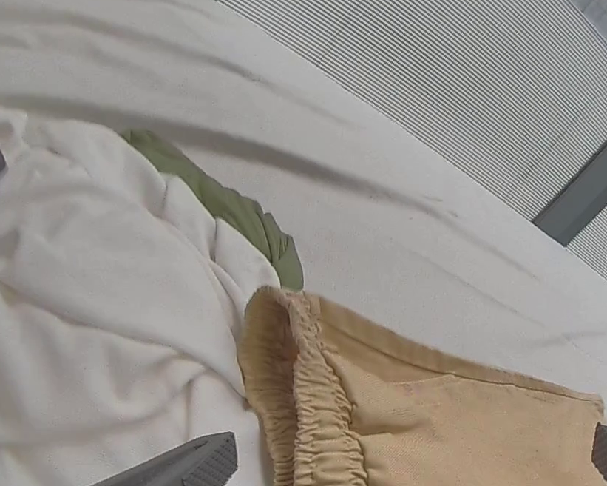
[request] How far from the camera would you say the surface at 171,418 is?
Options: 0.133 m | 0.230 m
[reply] 0.133 m
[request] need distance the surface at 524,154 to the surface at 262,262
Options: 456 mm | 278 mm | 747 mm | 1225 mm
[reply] 1225 mm
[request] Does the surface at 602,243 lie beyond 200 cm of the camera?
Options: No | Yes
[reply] No
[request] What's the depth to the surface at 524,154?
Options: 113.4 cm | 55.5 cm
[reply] 113.4 cm
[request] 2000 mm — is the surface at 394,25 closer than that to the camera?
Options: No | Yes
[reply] Yes
